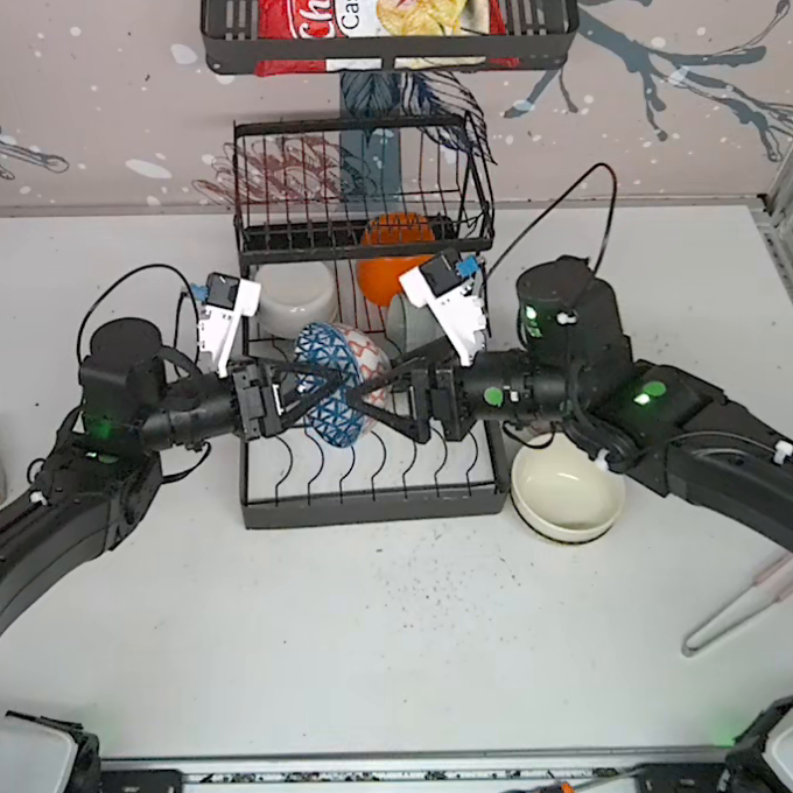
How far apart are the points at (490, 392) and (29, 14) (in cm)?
74.8
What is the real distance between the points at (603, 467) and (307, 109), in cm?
70.3
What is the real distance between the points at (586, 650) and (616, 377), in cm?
37.0
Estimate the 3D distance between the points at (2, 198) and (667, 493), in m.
1.021
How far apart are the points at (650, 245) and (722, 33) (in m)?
0.297
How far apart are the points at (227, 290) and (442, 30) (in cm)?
36.8
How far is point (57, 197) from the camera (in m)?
1.259
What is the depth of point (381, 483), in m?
0.945
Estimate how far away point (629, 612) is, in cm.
86.2
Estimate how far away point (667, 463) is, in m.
0.570
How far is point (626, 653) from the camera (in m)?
0.845
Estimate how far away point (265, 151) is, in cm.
117.9
